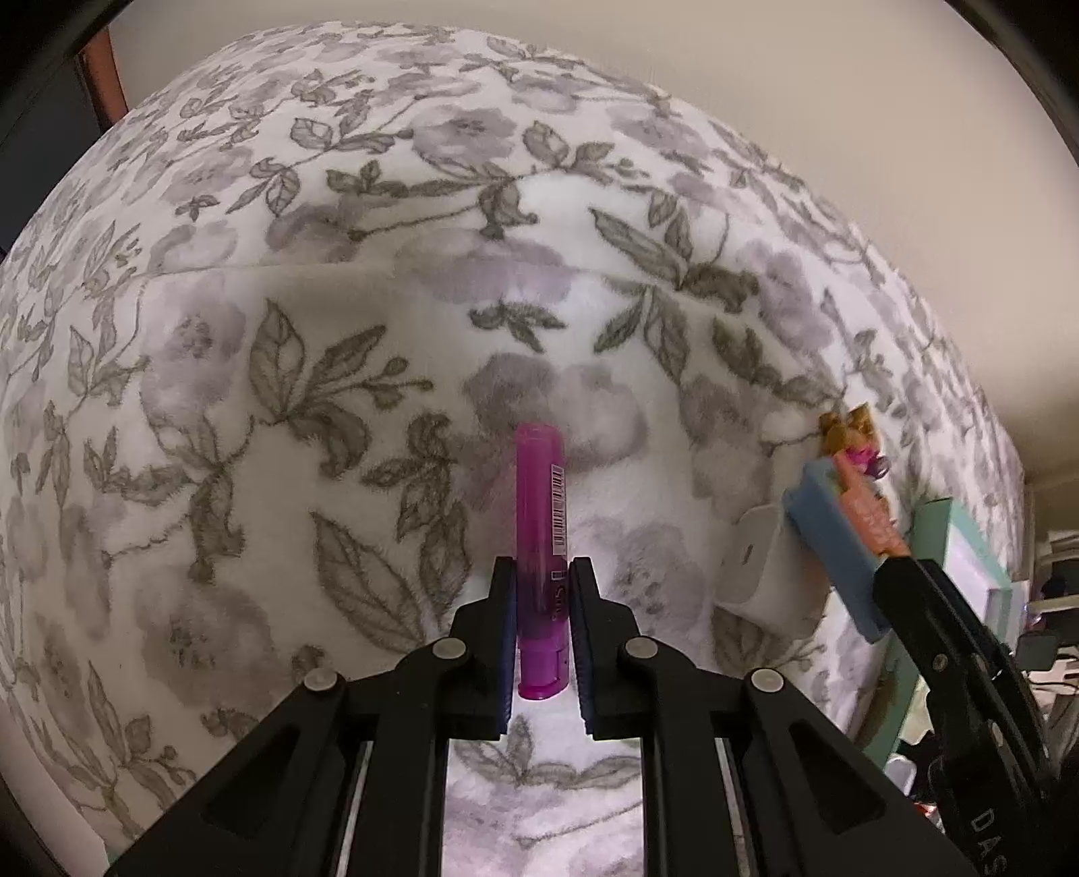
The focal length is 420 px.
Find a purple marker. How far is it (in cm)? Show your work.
Position in the image: (541, 464)
Edges: (516, 561), (566, 561)
Apparent size = 566 - 516 = 50 px
Actual size ≈ 1.4 cm
Distance = focal length · actual size / apparent size = 420 · 1.4 / 50 = 11.8 cm
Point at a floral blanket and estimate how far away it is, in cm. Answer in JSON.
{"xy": [286, 318], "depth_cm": 13.6}
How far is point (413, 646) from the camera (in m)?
0.123
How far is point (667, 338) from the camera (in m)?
0.166
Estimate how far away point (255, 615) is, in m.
0.114
